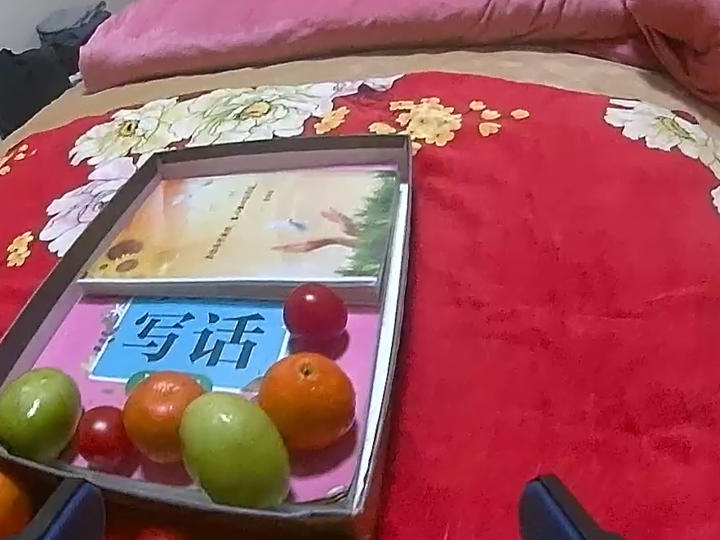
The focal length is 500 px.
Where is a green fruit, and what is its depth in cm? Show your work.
Pixel: (236, 456)
Edge pixels: (234, 395), (234, 505)
Size in the image = 505 - 395 = 110 px
Actual size ≈ 4.2 cm
Depth = focal length * actual size / size in the image = 500 * 4.2 / 110 = 19.1 cm
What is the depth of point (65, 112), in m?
0.730
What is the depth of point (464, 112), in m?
0.411
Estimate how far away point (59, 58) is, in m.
1.448
